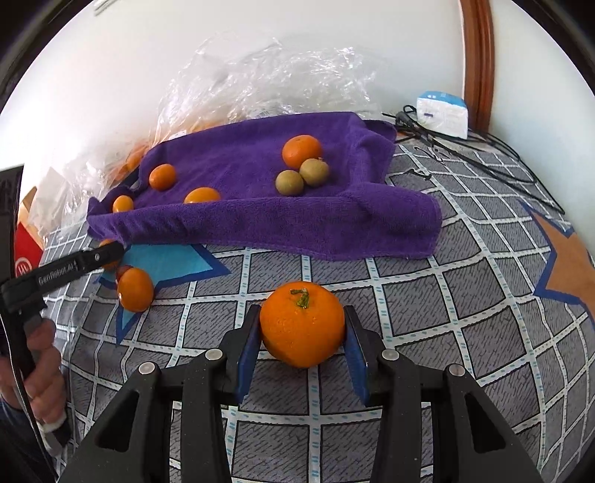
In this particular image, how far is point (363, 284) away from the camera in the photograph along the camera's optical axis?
13.6 centimetres

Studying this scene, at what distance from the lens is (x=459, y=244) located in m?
0.14

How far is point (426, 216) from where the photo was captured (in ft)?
0.41

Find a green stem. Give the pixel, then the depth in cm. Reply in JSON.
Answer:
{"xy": [303, 300], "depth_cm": 9.9}

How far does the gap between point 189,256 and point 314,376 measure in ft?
0.45

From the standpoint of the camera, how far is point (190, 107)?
342 mm

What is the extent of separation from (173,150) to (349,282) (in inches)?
14.12

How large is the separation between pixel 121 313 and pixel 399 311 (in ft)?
0.69

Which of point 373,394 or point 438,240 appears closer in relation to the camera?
point 373,394

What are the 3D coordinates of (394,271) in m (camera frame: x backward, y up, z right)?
(-0.138, -0.012, 0.059)

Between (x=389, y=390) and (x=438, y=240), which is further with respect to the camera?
(x=438, y=240)

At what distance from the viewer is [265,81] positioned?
1.047 feet

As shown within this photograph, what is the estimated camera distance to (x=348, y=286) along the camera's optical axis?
0.449 ft

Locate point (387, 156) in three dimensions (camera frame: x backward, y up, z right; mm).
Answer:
(-187, 88, 78)

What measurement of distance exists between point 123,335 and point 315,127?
312 mm

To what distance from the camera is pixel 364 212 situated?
13.3cm

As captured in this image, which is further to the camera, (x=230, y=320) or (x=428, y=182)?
(x=428, y=182)

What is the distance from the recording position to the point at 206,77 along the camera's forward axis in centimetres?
30.8
